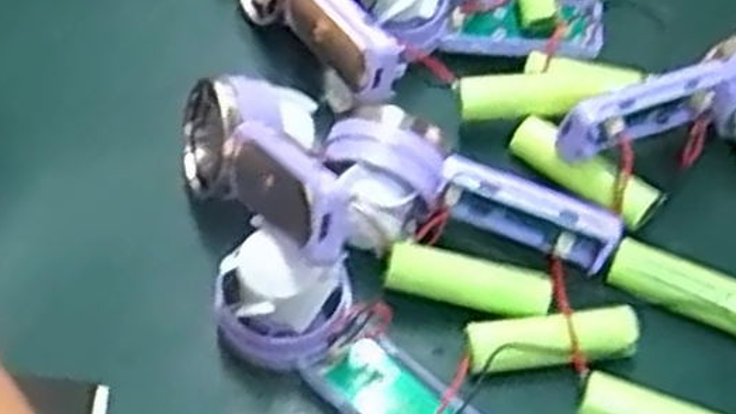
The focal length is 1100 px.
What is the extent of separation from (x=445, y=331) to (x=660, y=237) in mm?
78

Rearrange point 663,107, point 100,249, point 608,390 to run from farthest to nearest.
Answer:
point 100,249 → point 663,107 → point 608,390

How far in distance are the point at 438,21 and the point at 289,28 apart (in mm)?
55

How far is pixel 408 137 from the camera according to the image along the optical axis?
342 millimetres

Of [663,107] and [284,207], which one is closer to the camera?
[284,207]

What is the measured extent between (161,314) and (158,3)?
131mm

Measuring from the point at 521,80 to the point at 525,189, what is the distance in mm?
60

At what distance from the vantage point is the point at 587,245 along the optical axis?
13.82 inches

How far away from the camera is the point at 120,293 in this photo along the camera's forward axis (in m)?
0.408

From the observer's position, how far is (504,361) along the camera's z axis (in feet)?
1.068

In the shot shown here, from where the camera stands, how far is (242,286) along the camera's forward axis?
1.036 feet

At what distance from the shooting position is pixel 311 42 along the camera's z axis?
15.37 inches

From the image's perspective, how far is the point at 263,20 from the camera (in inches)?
16.34

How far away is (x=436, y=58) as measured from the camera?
1.304 feet

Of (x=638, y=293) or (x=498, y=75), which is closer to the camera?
(x=638, y=293)

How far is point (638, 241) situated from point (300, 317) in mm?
112

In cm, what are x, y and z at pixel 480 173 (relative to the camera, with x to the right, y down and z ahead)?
(3.5, -1.0, 34.5)

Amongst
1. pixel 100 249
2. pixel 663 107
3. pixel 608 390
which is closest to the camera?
pixel 608 390

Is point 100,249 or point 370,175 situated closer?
point 370,175

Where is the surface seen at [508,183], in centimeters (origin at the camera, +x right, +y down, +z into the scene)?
(4.3, -0.7, 34.3)

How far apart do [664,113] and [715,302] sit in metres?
0.066

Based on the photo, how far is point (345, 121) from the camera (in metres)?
0.349

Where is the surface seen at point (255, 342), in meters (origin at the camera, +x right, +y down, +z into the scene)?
(-0.033, 0.040, 0.321)
